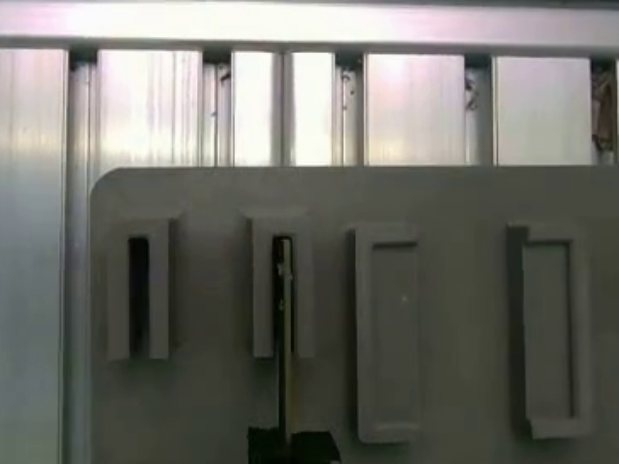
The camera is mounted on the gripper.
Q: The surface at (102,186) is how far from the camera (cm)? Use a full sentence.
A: Seen from the camera, the surface at (102,186) lies at a depth of 18.7cm.
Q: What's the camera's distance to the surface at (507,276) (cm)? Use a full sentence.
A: In this image, the depth of the surface at (507,276) is roughly 20.1cm.
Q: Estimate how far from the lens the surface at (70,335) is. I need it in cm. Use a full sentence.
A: The distance from the camera to the surface at (70,335) is 19.3cm.
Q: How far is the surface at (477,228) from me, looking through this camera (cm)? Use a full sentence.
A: The range from the camera to the surface at (477,228) is 20.0cm.
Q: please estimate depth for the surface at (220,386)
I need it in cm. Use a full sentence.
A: The surface at (220,386) is at a depth of 19.1cm.
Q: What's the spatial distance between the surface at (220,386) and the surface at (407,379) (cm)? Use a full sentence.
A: A straight line from the surface at (220,386) to the surface at (407,379) would be 5.2cm long.
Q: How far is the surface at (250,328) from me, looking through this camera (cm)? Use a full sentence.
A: From the viewpoint of this photo, the surface at (250,328) is 19.1cm away.
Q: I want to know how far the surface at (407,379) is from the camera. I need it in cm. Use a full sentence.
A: The surface at (407,379) has a depth from the camera of 18.8cm.
